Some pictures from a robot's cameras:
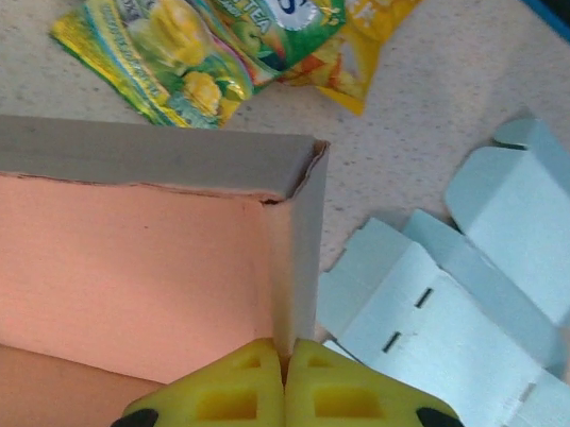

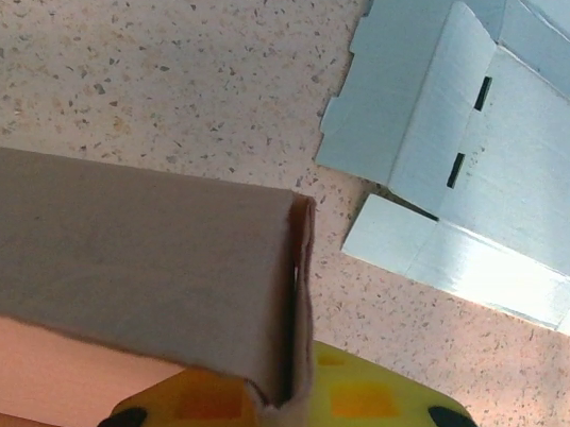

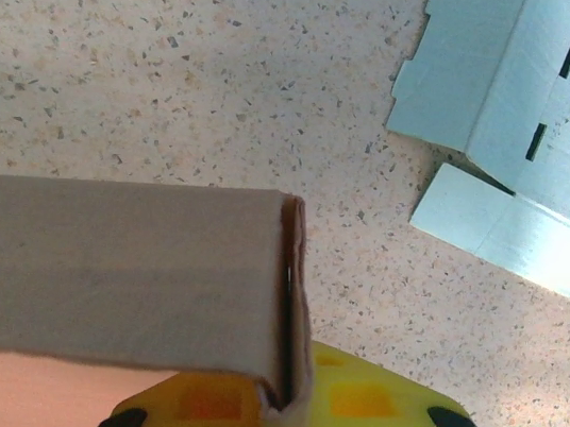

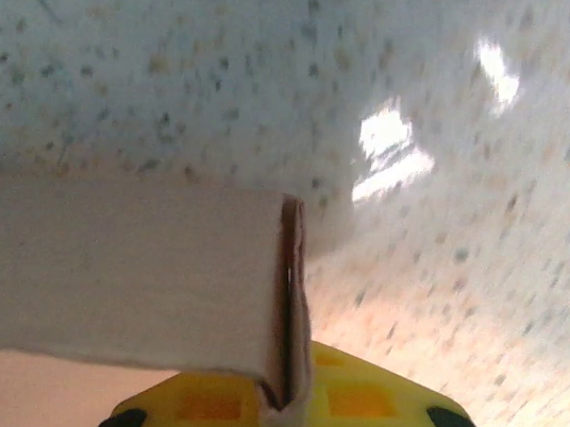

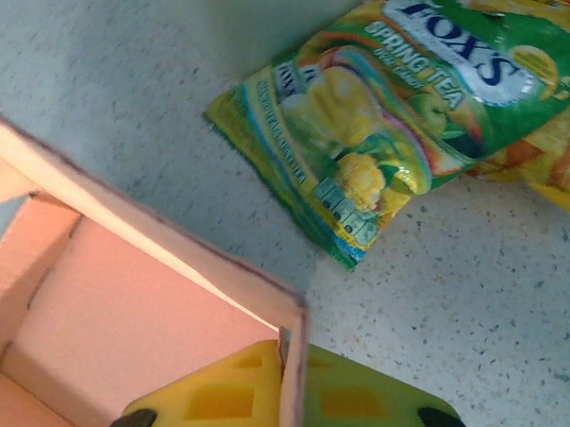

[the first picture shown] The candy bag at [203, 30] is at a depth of 27.0 cm.
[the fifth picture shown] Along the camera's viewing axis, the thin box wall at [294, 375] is 7.2 cm out.
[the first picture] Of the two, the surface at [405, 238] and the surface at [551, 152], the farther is the surface at [551, 152].
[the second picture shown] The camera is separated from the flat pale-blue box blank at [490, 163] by 23.4 cm.
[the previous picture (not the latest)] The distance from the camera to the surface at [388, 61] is 8.2 cm.
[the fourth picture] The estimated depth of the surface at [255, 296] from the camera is 6.6 cm.
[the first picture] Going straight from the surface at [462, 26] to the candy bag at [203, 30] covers 25.8 cm.
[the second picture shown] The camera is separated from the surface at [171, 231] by 7.8 cm.
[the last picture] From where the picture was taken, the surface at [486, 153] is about 20.8 cm away.
